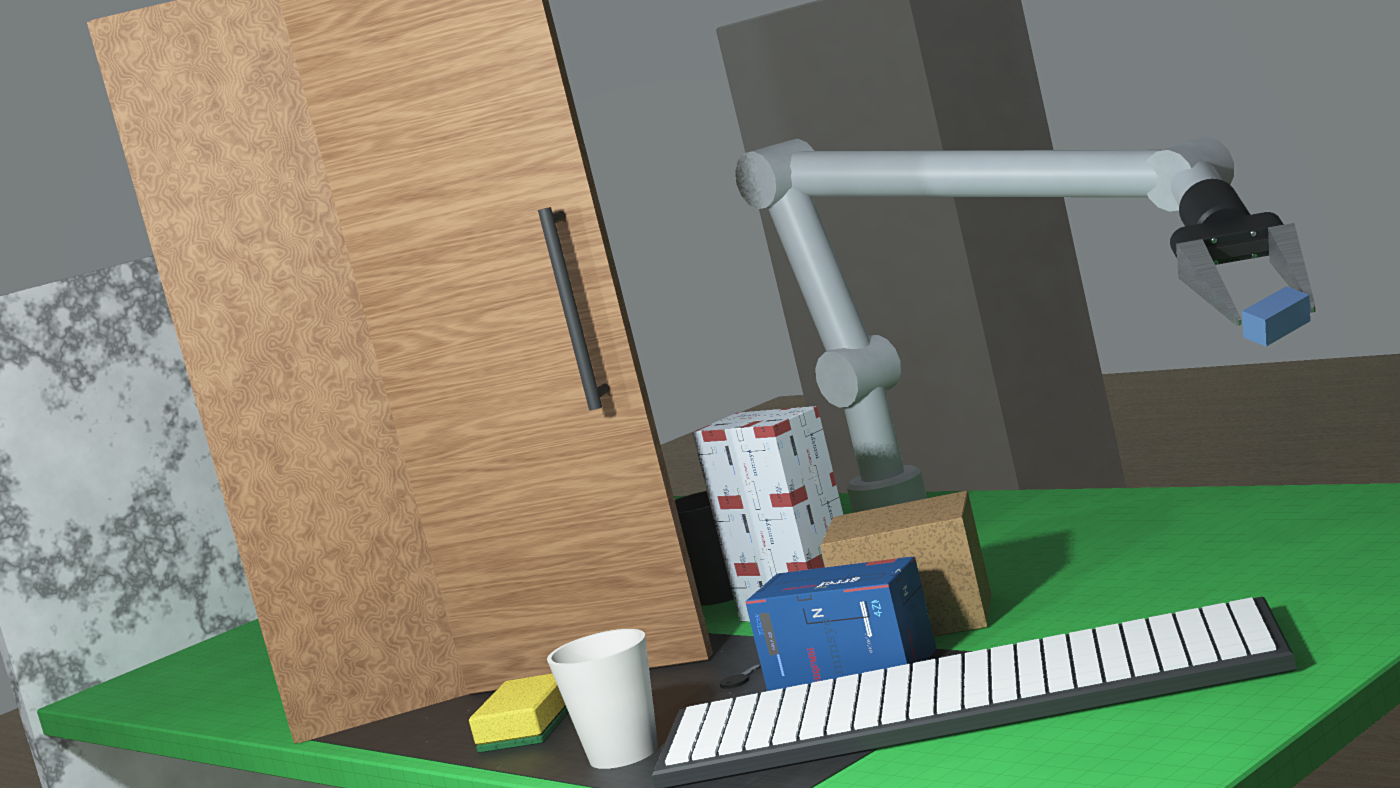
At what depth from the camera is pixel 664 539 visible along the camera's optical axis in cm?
164.8

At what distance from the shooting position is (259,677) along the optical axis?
6.533 ft

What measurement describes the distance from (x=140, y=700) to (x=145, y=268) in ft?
1.57

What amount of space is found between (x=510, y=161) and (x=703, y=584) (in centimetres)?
44.9

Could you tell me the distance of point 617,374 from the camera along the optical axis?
162.9 cm

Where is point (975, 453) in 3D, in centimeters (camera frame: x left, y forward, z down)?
(-59.8, 439.5, 12.9)

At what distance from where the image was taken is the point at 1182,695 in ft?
4.35

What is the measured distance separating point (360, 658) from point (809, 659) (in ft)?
1.40

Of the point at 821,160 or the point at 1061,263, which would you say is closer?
the point at 821,160

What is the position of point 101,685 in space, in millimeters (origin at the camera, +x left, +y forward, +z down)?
(628, 2126, 306)

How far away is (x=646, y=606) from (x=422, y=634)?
0.676ft

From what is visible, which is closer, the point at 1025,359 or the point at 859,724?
the point at 859,724

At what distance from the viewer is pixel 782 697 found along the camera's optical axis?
1.48 meters

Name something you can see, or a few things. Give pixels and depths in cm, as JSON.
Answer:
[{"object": "key", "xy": [737, 678], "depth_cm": 158.8}, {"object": "box", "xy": [768, 494], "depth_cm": 169.7}]

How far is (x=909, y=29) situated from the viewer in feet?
13.77

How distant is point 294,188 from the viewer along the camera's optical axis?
5.484 ft

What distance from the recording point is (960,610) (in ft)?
5.15

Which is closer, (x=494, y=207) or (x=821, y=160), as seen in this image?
(x=494, y=207)
